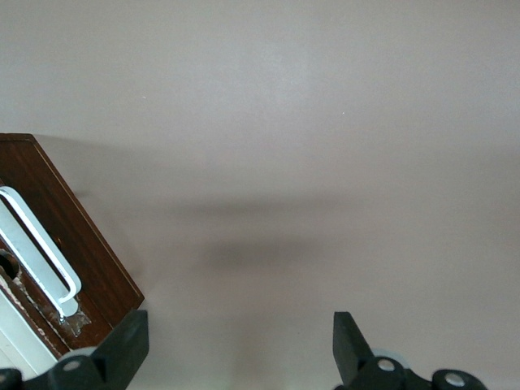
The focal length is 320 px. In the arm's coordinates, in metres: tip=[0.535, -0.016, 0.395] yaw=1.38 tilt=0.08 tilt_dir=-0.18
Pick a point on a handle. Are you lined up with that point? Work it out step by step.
Handle: pixel (36, 247)
Where the gripper would land: (253, 173)
Offset right in the image ~ -0.290 m
Offset up in the image ~ -0.071 m
Image right, in the arm's axes = (cos(yaw), sin(yaw)) = (cos(1.38), sin(1.38)) = (0.190, 0.982)
Image up, in the arm's axes = (-sin(yaw), cos(yaw)) = (-0.982, 0.190)
Move = offset right * image right + offset up * image up = -0.290 * (0.190, 0.982) + (-0.071) * (-0.982, 0.190) = (0.015, -0.298) m
New position = tip + move = (0.535, -0.016) + (0.015, -0.298) = (0.550, -0.314) m
Length of the move = sqrt(0.015**2 + (-0.298)**2) = 0.298 m
Lined up (within 0.02 m)? 0.298 >= 0.02, so no
